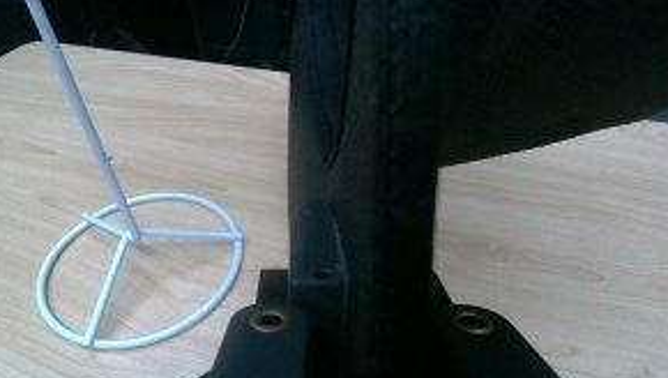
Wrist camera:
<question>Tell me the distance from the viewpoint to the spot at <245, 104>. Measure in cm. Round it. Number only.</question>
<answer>48</answer>
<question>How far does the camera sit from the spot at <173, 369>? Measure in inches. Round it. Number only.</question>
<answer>10</answer>
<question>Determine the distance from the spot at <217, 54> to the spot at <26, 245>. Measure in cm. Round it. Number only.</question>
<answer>135</answer>
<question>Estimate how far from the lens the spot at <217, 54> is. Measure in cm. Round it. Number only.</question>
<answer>160</answer>
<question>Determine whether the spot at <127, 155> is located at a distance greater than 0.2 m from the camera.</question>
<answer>Yes</answer>
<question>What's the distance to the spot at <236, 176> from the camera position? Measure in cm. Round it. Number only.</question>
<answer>40</answer>
